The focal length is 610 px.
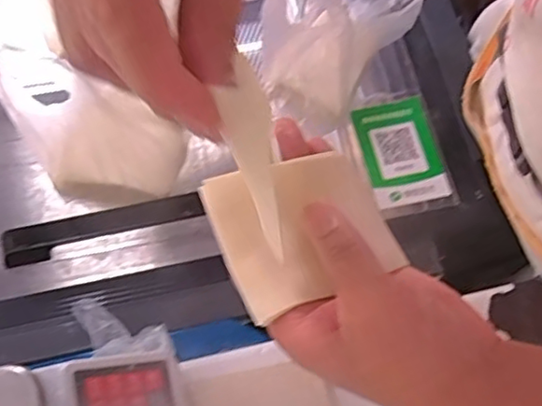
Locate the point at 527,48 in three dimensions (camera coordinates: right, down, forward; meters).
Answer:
(0.167, -0.100, 0.409)

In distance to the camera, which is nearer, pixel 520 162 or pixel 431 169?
pixel 520 162

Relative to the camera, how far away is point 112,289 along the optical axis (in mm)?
596

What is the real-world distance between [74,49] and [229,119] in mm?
62

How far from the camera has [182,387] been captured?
1.673 ft

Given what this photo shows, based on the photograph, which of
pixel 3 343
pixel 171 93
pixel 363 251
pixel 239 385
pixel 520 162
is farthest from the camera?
pixel 3 343

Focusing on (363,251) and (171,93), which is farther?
(363,251)

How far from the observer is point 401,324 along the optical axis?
0.882ft

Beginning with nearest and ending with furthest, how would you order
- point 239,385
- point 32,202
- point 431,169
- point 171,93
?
point 171,93 → point 239,385 → point 431,169 → point 32,202

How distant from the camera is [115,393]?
449 mm

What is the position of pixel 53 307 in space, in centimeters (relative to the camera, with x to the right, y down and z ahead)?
(-21.2, 10.3, 59.1)

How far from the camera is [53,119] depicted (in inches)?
21.80

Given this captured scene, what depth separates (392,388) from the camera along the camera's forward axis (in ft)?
0.908

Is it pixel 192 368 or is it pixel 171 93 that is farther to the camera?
pixel 192 368

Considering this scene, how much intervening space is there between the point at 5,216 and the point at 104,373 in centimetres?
49.5

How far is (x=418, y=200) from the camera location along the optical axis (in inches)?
25.68

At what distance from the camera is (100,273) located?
0.837 meters

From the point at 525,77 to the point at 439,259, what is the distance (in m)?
0.242

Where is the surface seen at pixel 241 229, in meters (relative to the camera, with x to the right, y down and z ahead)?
(-0.015, 0.014, 0.319)

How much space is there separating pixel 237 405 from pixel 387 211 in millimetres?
261

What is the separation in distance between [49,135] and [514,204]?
41.0 cm

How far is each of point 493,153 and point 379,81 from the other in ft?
1.080

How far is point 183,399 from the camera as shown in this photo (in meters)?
0.507
